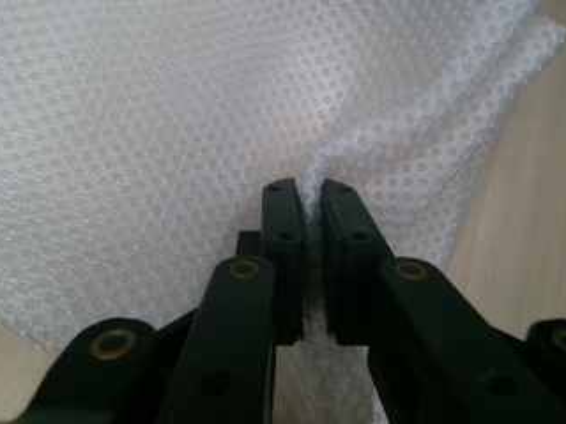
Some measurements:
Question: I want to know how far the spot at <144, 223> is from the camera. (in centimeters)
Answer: 11.2 centimeters

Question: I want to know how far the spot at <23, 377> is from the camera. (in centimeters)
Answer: 11.4 centimeters

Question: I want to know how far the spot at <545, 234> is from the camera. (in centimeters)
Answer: 13.9 centimeters

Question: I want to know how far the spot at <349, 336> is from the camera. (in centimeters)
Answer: 8.5 centimeters

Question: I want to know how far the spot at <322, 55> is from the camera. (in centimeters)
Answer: 13.2 centimeters

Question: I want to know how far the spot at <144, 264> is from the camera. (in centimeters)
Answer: 10.9 centimeters

